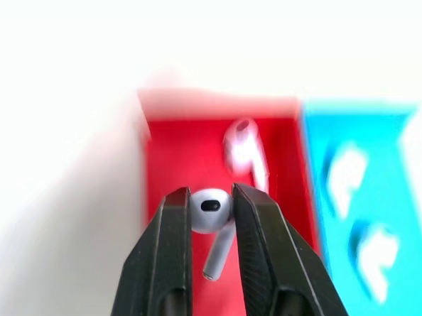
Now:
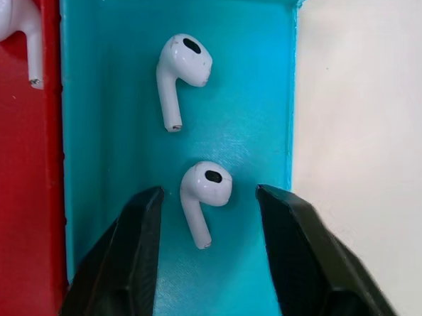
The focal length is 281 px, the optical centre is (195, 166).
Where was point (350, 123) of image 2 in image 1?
out of view
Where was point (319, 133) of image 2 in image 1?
out of view
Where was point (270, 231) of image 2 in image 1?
on the gripper
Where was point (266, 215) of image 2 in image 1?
on the gripper
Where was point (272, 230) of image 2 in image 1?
on the gripper
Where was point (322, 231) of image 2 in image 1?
on the gripper
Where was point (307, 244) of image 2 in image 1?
on the gripper
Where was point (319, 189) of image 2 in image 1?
out of view
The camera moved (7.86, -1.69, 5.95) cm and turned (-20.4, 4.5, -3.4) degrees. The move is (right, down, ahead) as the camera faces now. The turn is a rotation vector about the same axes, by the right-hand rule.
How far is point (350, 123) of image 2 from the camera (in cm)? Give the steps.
Match in image 1: out of view, so can't triangulate
Depth by eye ≈ 12.3 cm
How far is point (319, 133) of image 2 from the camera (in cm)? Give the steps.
Match in image 1: out of view, so can't triangulate
Depth by eye ≈ 12.1 cm
